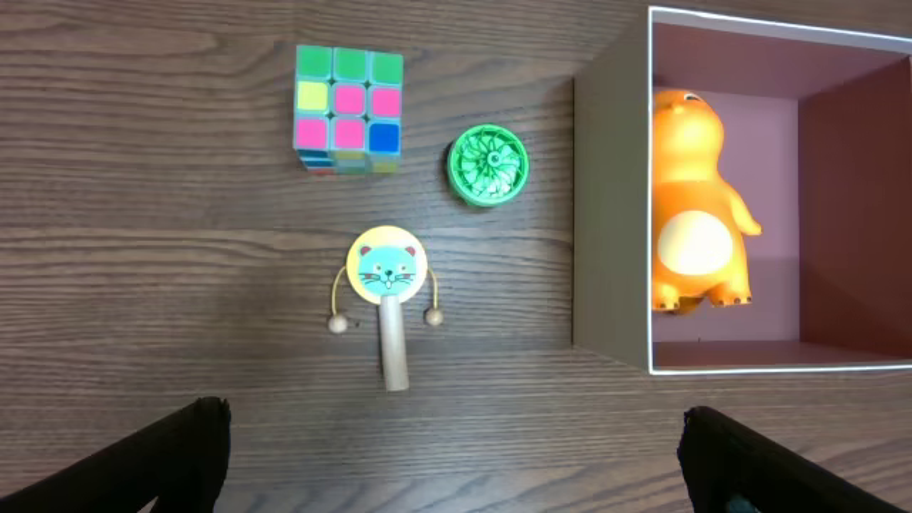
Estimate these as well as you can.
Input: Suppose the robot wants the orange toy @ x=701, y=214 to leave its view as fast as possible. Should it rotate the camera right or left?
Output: Left
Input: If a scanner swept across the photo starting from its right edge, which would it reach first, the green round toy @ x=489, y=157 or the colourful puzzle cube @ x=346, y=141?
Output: The green round toy
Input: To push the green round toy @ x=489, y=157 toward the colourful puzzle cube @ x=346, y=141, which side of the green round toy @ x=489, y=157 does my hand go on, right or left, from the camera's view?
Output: Right
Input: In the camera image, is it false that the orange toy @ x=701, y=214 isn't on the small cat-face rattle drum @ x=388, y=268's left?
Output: No
